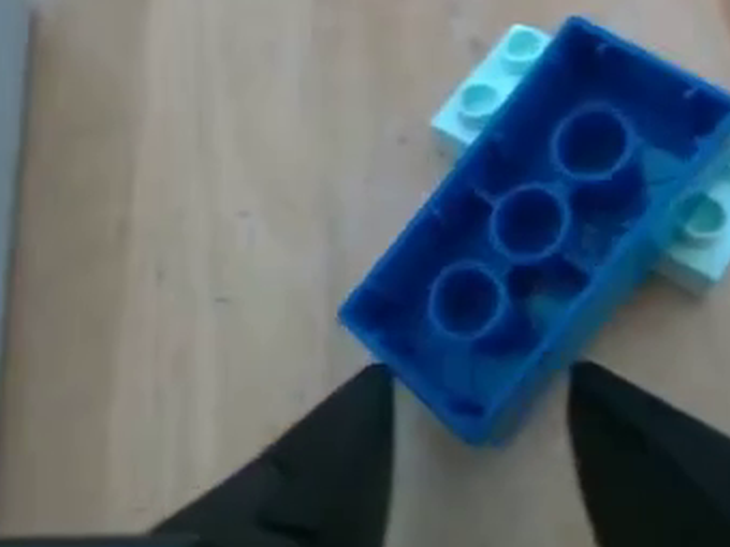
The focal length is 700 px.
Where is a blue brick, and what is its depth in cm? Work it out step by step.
Location: (546, 258)
Edge pixels: (414, 391), (672, 62)
Size in pixels = √((672 − 414)² + (391 − 62)²) = 418 px
Physical size ≈ 6.5 cm
Depth = focal length × physical size ÷ size in pixels = 700 × 6.5 ÷ 418 = 10.9 cm
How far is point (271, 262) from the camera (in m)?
0.147
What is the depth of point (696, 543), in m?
0.066
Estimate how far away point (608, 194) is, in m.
0.107
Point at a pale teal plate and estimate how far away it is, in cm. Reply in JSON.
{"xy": [728, 213], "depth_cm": 12.0}
